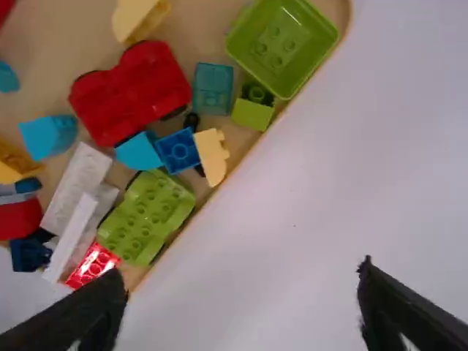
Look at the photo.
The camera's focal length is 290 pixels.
Q: The white block at pixel <77, 186>, relative to the gripper: left side or right side?
a) left
b) right
A: a
Q: How much reach is still needed along the approach axis to get level with the white block at pixel <77, 186>?
a) 162 millimeters
b) 75 millimeters
A: a
